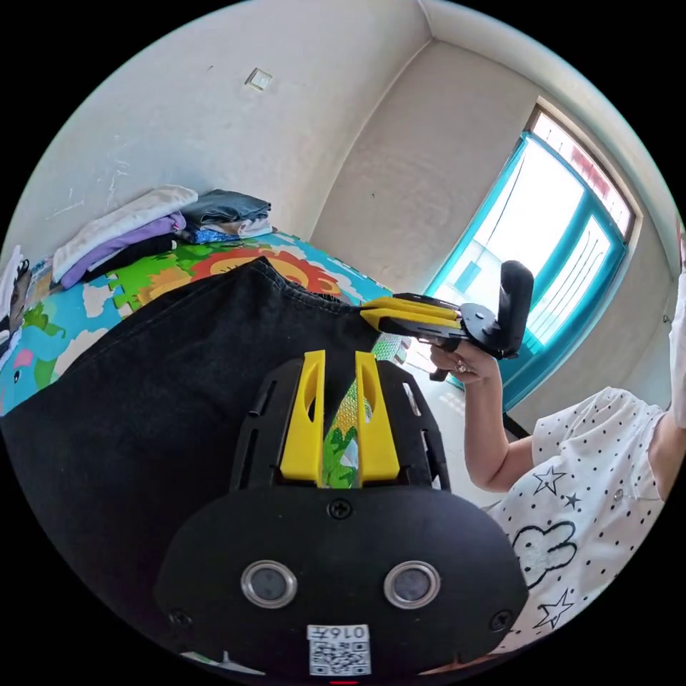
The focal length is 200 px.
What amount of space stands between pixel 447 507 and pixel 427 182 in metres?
1.751

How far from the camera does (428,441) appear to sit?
7.0 centimetres

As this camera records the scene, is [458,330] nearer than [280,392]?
No

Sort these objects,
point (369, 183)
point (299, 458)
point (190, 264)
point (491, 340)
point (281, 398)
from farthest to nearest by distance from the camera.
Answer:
point (369, 183) → point (190, 264) → point (491, 340) → point (281, 398) → point (299, 458)

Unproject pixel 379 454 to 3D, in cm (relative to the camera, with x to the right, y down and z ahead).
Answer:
(1.2, 3.7, 6.6)

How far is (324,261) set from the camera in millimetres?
723

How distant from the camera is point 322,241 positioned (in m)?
1.664

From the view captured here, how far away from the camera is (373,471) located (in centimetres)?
6.0

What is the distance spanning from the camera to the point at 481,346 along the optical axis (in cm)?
19.1

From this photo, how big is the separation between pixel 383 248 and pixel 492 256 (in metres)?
0.926

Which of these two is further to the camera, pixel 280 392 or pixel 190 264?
pixel 190 264

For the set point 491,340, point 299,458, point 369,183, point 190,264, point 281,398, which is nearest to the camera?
point 299,458

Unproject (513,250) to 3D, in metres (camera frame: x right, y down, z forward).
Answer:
(1.352, -0.802, 1.171)

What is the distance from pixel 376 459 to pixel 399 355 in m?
0.436

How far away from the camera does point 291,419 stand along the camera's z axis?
7.8cm

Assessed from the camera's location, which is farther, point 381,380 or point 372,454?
point 381,380

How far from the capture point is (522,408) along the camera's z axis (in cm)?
167.4

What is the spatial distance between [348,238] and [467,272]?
1.065m

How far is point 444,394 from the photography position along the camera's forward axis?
1.731 meters

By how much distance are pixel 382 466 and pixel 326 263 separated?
75.7 cm

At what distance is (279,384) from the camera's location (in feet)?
0.308

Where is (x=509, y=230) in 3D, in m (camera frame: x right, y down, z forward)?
(1.285, -0.939, 1.103)

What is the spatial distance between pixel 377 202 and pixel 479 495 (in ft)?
7.686
